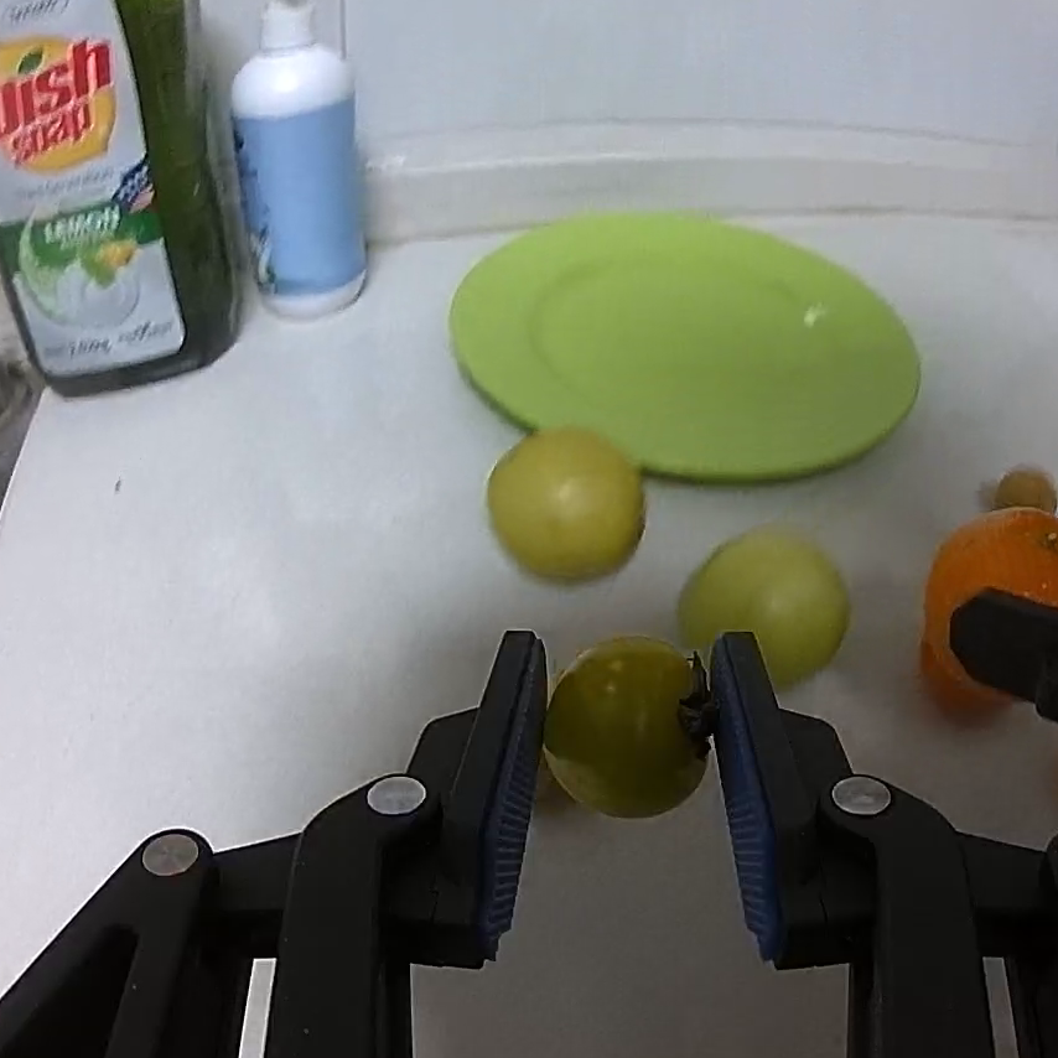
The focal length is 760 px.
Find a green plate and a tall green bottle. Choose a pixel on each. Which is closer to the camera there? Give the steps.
Green plate: at (714, 348), depth ~ 35.8 cm
Tall green bottle: at (81, 73), depth ~ 20.7 cm
Compare the depths: 20.7 < 35.8
Closer: tall green bottle
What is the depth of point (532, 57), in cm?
39.6
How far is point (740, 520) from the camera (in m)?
0.28
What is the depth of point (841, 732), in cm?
21.6
